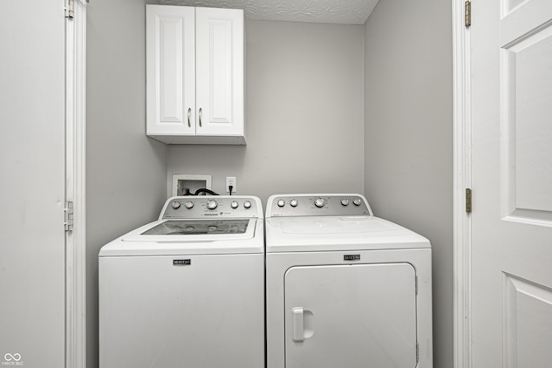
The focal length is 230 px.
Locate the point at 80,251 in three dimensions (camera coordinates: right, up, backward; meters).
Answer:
(-0.79, -0.27, -0.94)

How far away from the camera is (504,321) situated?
0.83 meters

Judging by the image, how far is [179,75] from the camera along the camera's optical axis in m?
1.48

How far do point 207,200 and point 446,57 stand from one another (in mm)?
1556

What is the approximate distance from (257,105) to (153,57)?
77 cm

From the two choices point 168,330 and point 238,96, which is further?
point 238,96

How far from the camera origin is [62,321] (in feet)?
2.97

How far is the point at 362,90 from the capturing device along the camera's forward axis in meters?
1.94

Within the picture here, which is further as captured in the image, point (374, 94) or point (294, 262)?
point (374, 94)

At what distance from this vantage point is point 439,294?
1097mm

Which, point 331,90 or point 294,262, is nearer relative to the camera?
point 294,262

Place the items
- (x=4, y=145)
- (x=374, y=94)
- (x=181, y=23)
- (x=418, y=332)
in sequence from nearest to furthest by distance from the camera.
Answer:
1. (x=4, y=145)
2. (x=418, y=332)
3. (x=181, y=23)
4. (x=374, y=94)

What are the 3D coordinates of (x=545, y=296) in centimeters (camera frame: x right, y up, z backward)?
(82, -34, -71)

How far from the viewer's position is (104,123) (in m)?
1.07

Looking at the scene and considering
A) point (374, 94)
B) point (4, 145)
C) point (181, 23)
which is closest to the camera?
point (4, 145)

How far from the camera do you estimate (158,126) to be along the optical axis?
1.48 meters

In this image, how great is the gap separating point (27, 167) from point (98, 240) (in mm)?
382

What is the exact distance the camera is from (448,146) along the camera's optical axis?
1.02m

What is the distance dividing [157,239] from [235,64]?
1.14m

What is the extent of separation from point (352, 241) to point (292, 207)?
70 centimetres

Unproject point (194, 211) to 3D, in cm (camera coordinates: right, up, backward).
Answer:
(-57, -19, -165)

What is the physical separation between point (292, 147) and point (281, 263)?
1.13 meters

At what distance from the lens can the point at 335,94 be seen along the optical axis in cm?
192
